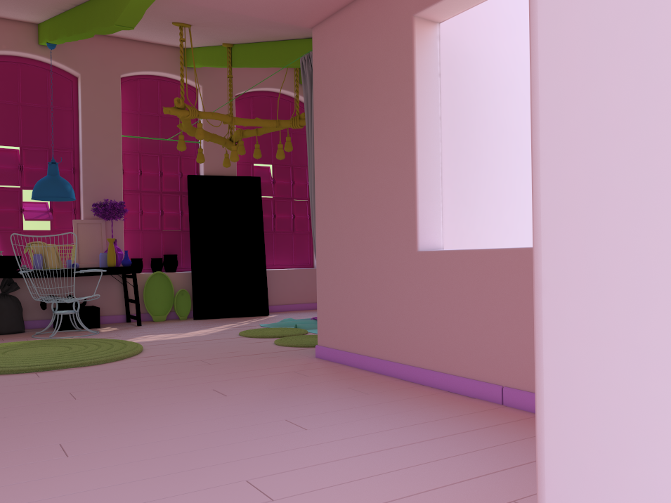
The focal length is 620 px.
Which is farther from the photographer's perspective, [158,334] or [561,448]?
[158,334]

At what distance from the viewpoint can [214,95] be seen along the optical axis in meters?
9.82

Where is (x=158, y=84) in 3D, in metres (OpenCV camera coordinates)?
(-2.71, -2.55, 9.57)

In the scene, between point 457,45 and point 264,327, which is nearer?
point 457,45

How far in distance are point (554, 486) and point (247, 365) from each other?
465cm

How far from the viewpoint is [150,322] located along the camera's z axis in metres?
8.92

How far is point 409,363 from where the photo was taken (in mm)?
4433

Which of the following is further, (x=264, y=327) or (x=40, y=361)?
(x=264, y=327)

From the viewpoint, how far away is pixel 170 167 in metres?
9.65

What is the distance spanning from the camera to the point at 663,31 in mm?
581

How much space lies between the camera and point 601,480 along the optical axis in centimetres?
64

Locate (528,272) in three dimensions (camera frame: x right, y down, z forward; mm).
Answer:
(1090, 117, 3513)

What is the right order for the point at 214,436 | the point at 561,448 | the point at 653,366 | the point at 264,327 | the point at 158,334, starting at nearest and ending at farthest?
1. the point at 653,366
2. the point at 561,448
3. the point at 214,436
4. the point at 158,334
5. the point at 264,327

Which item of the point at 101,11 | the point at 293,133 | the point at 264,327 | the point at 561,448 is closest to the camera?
the point at 561,448

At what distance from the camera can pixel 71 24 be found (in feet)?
20.6

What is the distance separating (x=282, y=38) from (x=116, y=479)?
5239 mm

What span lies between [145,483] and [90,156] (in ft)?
23.8

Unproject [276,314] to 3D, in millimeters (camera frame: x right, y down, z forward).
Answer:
(-940, 1001, 9905)

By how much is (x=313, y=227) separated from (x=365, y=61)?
1.54 metres

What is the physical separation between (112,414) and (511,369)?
234cm

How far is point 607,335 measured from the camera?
632mm

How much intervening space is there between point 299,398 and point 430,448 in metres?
1.26

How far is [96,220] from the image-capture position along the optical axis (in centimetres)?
880
